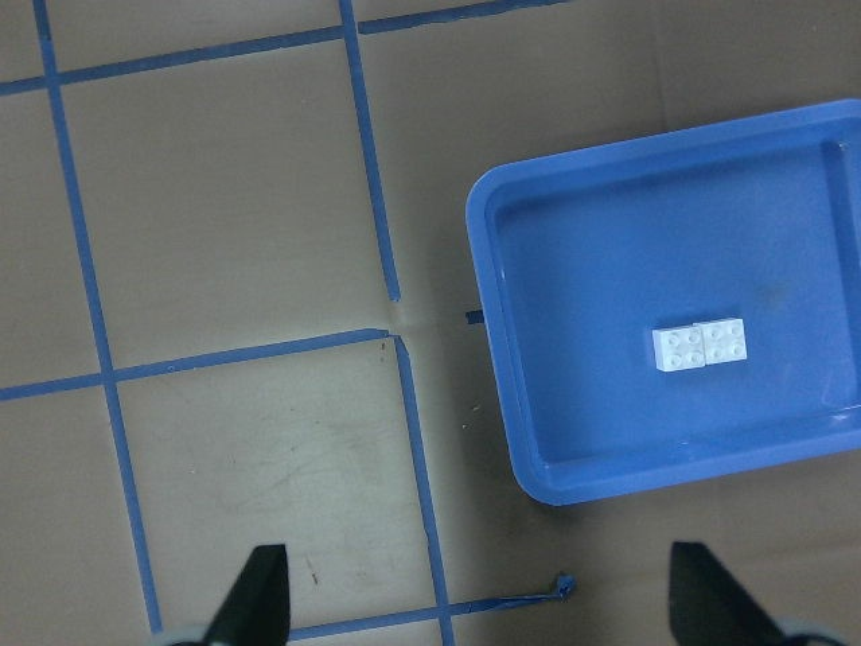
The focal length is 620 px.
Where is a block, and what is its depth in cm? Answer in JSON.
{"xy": [680, 350], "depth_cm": 49.2}
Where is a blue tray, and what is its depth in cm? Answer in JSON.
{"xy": [606, 245], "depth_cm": 50.6}
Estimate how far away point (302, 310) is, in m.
0.511
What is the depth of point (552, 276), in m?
0.508
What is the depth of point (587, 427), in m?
0.516
